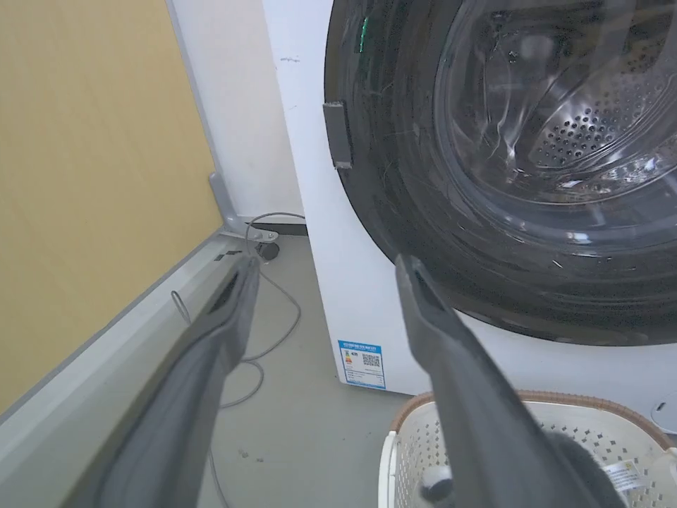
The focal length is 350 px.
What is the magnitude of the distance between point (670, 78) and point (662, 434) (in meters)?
0.35

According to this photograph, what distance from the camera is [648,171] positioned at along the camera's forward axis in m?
0.33

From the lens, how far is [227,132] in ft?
3.28

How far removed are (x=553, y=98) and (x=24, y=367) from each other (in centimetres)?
92.8

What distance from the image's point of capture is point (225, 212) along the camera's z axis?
3.629 feet

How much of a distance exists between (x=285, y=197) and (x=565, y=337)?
85.9 centimetres

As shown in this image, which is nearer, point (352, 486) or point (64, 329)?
point (352, 486)

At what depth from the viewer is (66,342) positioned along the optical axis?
0.70 m

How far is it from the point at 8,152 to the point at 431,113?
70.0cm

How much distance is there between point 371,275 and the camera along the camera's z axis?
44.8cm

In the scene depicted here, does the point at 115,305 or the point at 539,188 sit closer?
the point at 539,188

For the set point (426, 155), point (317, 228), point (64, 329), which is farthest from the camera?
point (64, 329)

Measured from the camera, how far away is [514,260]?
370mm

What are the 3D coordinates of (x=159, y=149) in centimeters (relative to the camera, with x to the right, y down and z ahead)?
(-45.3, -26.3, 85.3)

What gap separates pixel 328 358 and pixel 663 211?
1.871 ft

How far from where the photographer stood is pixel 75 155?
666 millimetres

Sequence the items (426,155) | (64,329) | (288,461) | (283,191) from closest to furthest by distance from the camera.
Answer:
(426,155)
(288,461)
(64,329)
(283,191)

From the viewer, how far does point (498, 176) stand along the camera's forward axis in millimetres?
370

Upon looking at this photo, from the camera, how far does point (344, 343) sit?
0.54 meters

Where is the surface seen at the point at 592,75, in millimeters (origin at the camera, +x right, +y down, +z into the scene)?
(230, -162, 301)

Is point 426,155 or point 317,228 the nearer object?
point 426,155

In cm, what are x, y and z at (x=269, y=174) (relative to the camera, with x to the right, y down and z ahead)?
(-21.5, -24.3, 104.8)

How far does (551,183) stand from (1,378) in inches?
36.05
